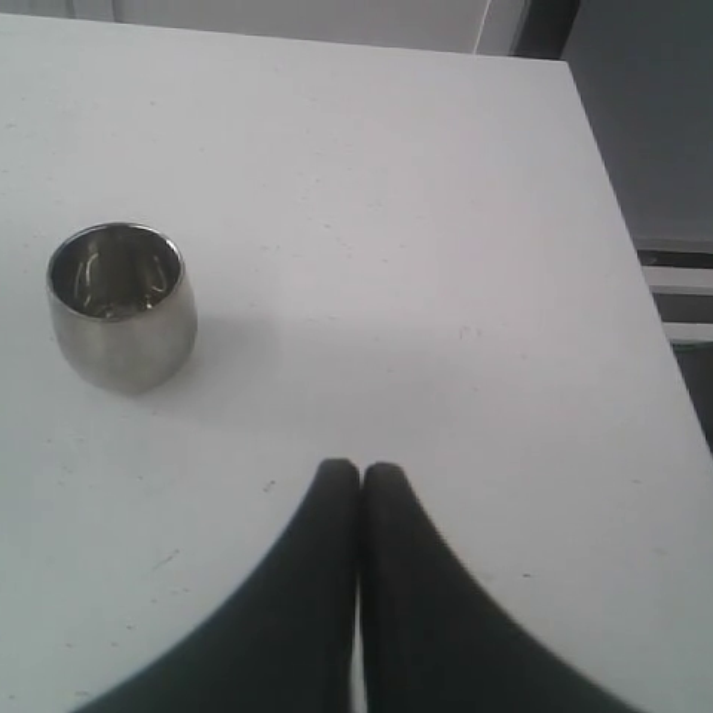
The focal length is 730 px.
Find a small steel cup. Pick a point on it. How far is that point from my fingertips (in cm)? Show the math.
Where the fingertips would meet: pixel (358, 520), depth ≈ 12.0 cm
Small steel cup: pixel (118, 282), depth ≈ 41.6 cm
Forward = object depth − fingertip depth = 41.6 − 12.0 = 29.6 cm
Right of the fingertips ≈ -13.8 cm
Down from the fingertips ≈ -5.6 cm
Total distance = √(forward² + right² + down²) = √(29.6² + (-13.8)² + (-5.6)²) = 33.1 cm
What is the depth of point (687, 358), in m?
1.520
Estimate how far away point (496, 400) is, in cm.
44.4
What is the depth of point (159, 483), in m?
0.390
